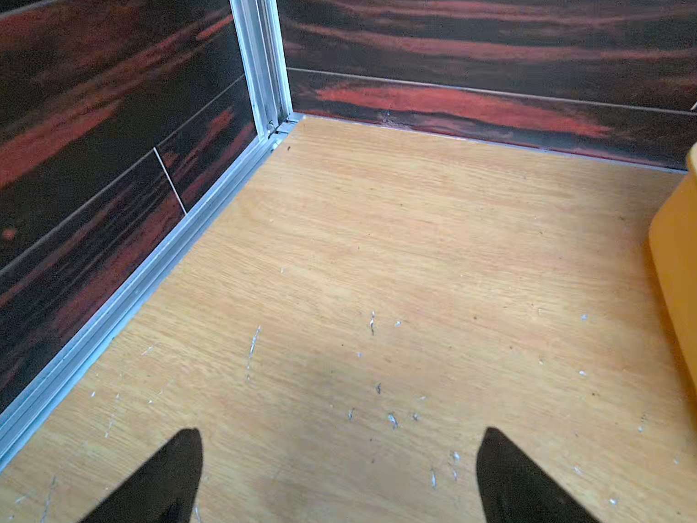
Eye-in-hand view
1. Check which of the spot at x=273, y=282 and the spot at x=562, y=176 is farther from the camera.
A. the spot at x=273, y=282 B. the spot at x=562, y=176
B.
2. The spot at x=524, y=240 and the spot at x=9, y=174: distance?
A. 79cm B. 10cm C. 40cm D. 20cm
C.
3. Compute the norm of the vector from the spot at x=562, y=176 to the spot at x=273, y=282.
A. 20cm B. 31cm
B.
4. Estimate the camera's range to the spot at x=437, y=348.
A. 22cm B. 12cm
A.
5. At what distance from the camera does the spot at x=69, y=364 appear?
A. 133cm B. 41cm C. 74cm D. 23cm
D.
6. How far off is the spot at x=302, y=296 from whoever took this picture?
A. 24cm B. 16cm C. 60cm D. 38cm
A.
